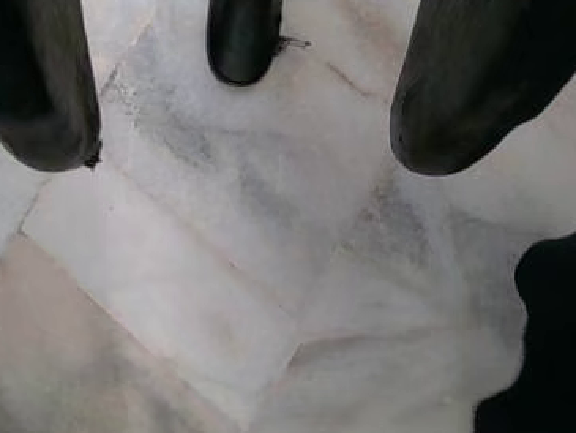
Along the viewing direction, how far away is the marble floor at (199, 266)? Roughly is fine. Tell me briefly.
Somewhere near 25 in.
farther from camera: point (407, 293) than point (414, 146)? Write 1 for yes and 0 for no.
1
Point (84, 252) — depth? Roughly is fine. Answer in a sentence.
I'd estimate 24 in.
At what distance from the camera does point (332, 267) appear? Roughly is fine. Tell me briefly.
About 25 in from the camera.
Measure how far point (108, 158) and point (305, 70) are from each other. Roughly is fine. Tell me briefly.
Around 8 in, point to point.
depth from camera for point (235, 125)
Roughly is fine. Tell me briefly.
Somewhere near 25 in.
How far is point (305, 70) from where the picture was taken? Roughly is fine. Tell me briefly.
Looks like 25 in.
